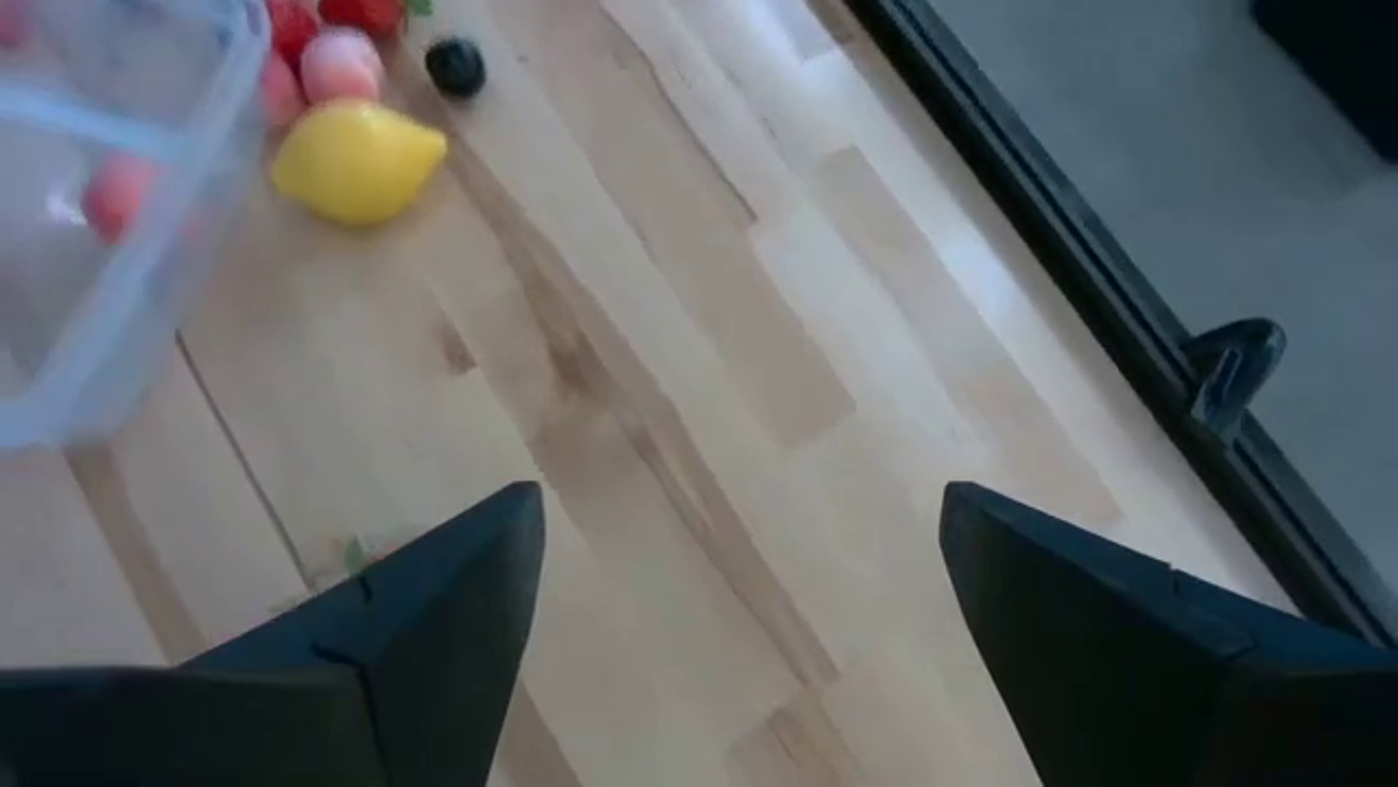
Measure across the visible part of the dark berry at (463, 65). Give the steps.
Real size ≈ 2.3 cm
Edge pixels: (431, 77), (483, 59)
Apparent size = √((483 - 431)² + (77 - 59)²) = 55 px
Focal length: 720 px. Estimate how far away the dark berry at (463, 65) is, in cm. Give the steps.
Depth = focal length × real size / apparent size = 720 × 2.3 / 55 = 30.1 cm
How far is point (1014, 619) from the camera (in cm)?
8.9
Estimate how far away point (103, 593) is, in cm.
22.5
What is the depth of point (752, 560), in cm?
28.3
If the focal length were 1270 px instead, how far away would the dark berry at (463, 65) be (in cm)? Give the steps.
Depth = focal length × real size / apparent size = 1270 × 2.3 / 55 = 53.1 cm
